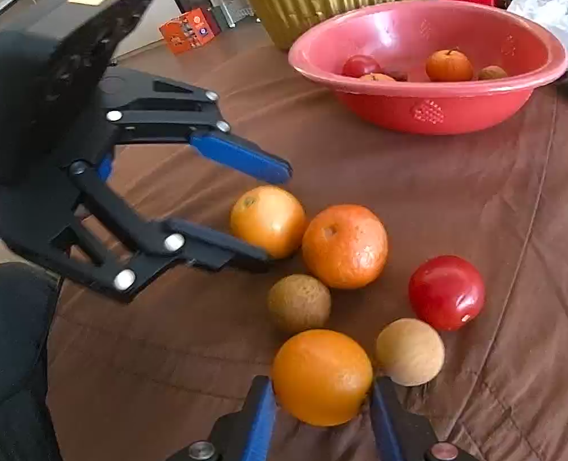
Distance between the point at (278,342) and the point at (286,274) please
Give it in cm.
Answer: 3.7 cm
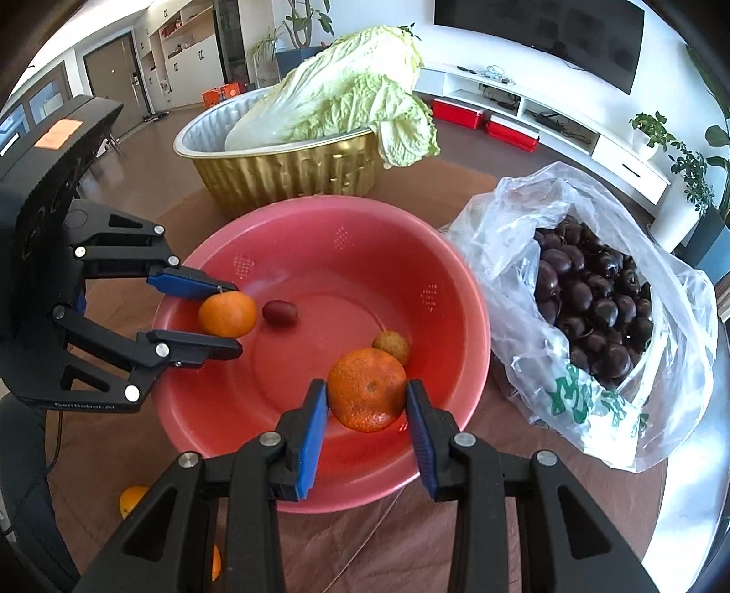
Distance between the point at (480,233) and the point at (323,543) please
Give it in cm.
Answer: 22.1 cm
